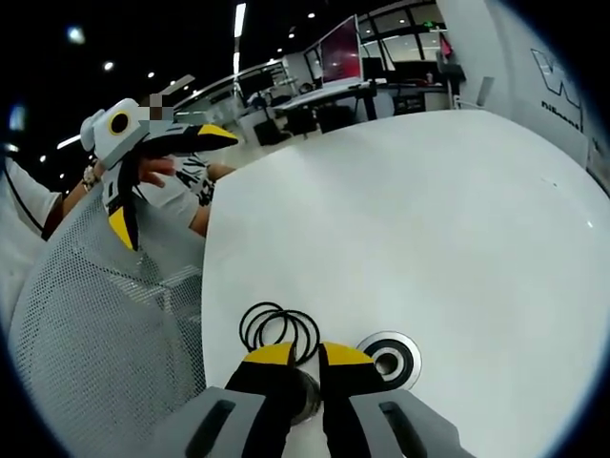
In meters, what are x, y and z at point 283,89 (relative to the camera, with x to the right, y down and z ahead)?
(-0.469, -2.977, 3.067)

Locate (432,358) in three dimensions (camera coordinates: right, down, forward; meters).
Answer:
(0.081, 0.075, 0.097)

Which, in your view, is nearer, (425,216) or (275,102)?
(425,216)

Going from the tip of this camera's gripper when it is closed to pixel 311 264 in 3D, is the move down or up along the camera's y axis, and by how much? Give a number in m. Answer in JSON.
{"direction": "up", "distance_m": 0.042}

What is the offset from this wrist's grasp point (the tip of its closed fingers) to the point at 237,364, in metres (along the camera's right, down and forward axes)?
(-0.059, 0.034, 0.005)

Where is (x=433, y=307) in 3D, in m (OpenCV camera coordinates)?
(0.091, 0.047, 0.121)

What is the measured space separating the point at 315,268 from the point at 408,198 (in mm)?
136

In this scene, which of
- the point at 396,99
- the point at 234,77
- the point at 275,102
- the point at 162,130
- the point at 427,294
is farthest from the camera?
the point at 234,77

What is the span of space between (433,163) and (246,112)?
3616mm

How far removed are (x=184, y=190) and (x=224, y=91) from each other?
4798 millimetres

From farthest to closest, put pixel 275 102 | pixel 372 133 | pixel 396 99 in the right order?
pixel 396 99, pixel 275 102, pixel 372 133

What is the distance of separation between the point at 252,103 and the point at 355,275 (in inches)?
142.93

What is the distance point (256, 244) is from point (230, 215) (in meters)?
0.102

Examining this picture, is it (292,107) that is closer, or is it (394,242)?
(394,242)

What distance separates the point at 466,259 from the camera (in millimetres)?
136

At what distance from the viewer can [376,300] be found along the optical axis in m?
0.141

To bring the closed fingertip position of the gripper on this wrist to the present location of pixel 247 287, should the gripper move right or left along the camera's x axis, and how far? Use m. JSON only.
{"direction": "left", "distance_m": 0.062}

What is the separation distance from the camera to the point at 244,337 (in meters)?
0.146

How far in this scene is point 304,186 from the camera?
290 millimetres

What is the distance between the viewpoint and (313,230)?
0.215 meters

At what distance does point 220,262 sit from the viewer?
22.0 cm

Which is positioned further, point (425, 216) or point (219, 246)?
point (219, 246)

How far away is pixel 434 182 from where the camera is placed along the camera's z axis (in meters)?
0.219

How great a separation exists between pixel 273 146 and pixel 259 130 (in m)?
0.453

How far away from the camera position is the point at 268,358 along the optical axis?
8.4 centimetres

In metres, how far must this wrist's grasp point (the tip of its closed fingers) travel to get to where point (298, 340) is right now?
0.017

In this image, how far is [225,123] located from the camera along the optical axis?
3.927 meters
